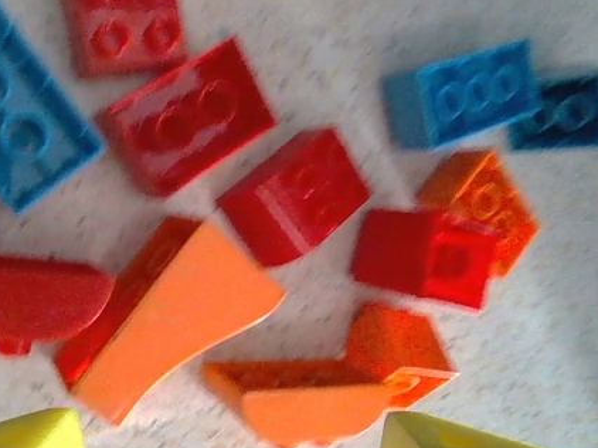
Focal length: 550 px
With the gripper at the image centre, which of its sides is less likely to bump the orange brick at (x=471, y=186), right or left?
left

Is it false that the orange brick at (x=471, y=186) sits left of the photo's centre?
yes

